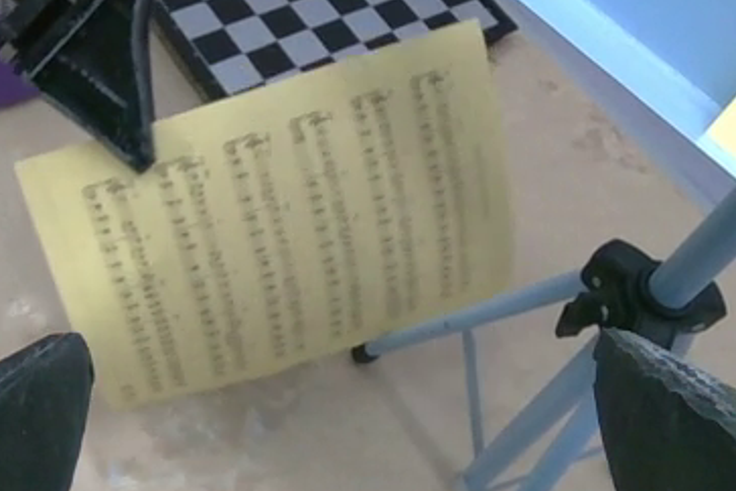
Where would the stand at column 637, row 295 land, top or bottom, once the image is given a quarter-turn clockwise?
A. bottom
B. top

A

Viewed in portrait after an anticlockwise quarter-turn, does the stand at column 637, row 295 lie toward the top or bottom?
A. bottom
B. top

B

